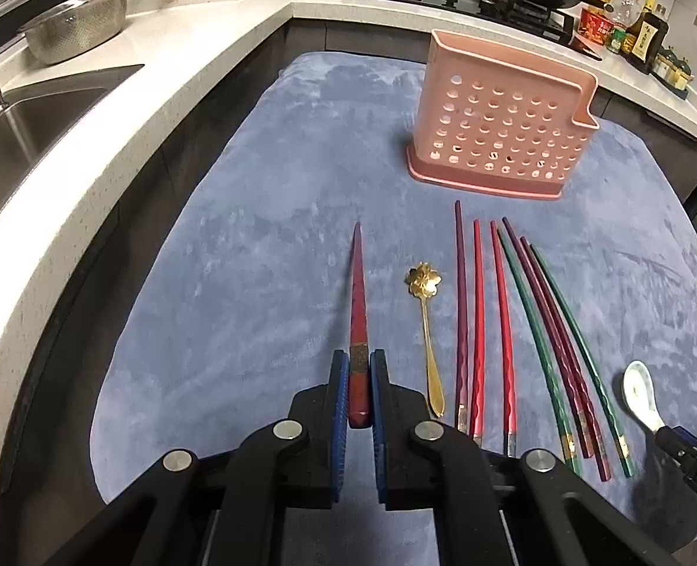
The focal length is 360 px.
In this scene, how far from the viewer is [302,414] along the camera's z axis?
8.4 cm

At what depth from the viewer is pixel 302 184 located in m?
0.35

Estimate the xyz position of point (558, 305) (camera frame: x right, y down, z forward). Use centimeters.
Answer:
(19.1, 2.2, 28.9)

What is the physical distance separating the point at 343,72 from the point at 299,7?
1.008ft

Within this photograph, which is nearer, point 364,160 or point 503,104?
point 503,104

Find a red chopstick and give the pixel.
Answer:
(357, 308)

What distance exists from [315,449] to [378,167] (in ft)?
1.10

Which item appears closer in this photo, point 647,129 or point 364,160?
point 364,160

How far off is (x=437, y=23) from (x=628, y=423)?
0.78 meters

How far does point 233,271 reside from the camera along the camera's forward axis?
28.7 cm

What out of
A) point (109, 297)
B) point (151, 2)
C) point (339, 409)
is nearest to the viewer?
point (339, 409)

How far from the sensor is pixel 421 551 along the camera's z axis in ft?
0.60

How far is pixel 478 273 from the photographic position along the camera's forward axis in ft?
0.97

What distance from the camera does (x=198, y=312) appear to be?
0.870 ft

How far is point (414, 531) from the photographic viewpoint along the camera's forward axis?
19.0 centimetres

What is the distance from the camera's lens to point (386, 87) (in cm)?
47.3

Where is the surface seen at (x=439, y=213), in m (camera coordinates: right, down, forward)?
(0.088, -0.067, 0.336)

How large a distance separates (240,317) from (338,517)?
0.526 feet
